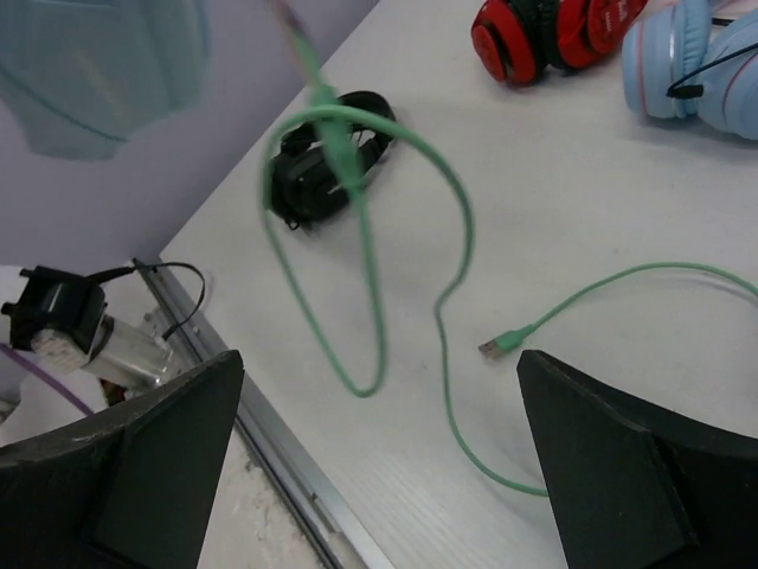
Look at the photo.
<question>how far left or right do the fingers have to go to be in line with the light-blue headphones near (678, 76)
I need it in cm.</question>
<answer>right 20.2 cm</answer>
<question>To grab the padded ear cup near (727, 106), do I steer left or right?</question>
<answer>right</answer>
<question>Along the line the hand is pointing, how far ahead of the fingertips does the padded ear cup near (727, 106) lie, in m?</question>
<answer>approximately 0.199 m</answer>
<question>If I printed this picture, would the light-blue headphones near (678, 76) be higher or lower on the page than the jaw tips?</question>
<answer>higher</answer>
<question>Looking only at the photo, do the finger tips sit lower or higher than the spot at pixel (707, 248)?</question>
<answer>lower</answer>
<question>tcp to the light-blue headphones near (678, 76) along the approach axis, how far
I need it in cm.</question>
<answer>approximately 23.1 cm</answer>
